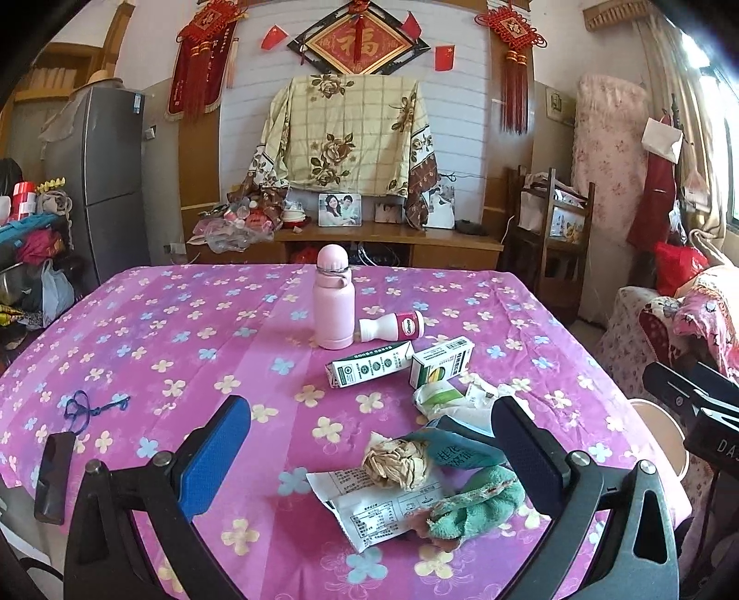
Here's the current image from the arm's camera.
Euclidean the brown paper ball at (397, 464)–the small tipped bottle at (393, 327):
29.1 centimeters
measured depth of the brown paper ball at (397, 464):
19.9 centimeters
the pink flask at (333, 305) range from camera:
43.0 centimeters
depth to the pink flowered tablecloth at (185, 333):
48.3 centimeters
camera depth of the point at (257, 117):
134.2 centimeters
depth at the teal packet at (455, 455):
23.4 centimeters
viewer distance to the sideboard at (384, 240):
147.5 centimeters
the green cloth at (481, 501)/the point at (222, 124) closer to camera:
The green cloth at (481, 501)
